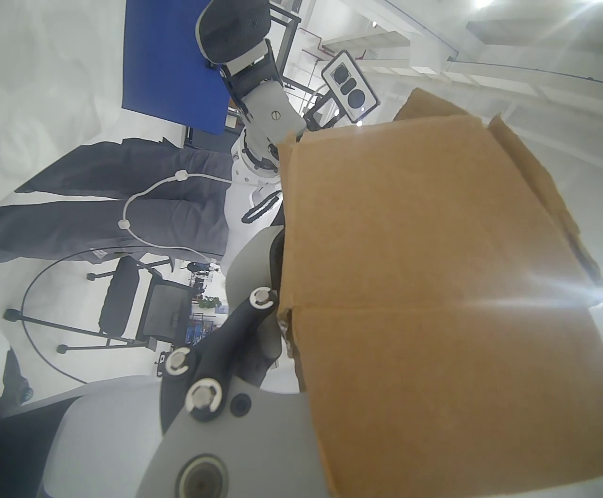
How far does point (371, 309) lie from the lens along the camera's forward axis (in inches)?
2.59

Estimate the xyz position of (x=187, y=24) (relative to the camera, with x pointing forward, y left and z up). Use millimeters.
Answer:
(405, 205, 436)

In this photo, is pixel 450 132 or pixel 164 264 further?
pixel 164 264

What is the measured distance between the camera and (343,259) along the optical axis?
7.4 cm

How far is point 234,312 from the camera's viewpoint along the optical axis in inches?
3.12

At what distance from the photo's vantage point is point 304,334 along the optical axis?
2.55 inches

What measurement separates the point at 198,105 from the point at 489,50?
7.077 meters

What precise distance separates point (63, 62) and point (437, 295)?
0.417 meters

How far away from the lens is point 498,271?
7.0 cm

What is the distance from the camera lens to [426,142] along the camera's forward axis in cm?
9.6

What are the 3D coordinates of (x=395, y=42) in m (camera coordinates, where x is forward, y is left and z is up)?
(5.219, -2.515, 5.071)

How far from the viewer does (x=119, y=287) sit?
50.56 inches

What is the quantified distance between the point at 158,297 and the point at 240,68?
6.256 ft

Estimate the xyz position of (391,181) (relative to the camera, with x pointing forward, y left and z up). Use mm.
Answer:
(89, -39, 27)

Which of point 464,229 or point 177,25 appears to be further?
point 177,25

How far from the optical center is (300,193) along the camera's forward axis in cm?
8.9

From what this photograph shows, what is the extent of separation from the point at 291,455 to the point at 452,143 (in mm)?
124

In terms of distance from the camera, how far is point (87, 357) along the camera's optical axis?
5.276 feet

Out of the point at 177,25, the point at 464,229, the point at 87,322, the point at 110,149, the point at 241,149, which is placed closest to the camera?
the point at 464,229

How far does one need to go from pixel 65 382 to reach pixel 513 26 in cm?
782.2

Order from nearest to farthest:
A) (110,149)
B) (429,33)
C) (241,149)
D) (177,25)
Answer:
(241,149), (177,25), (110,149), (429,33)

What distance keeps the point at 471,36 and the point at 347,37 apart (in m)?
3.032

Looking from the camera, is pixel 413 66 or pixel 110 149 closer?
pixel 110 149
